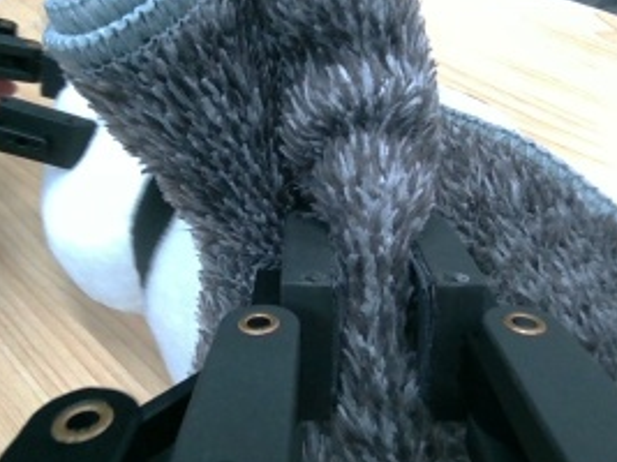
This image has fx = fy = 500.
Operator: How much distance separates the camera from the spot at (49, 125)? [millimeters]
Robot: 208 mm
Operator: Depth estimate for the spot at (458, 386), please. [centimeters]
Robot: 7.8 cm
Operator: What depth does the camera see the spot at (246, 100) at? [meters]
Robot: 0.091 m
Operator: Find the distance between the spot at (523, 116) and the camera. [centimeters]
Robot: 30.4 cm
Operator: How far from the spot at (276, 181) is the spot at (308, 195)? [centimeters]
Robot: 0.7 cm
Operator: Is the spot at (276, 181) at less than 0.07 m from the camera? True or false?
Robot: false
